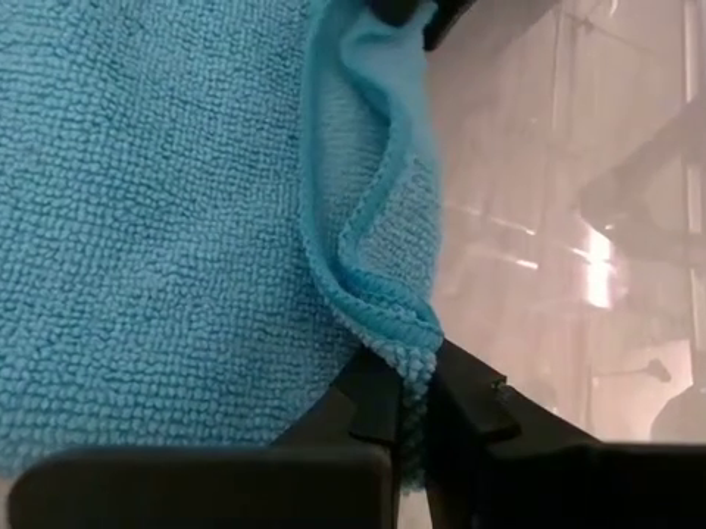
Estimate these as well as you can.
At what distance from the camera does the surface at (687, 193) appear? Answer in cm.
20.1
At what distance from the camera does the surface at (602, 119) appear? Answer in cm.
18.8
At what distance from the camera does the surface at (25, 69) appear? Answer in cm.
10.0
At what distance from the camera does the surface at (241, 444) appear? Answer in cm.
9.4
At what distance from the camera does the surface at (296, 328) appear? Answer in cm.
10.5
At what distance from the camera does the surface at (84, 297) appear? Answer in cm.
9.3
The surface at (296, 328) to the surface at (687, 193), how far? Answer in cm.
18.8
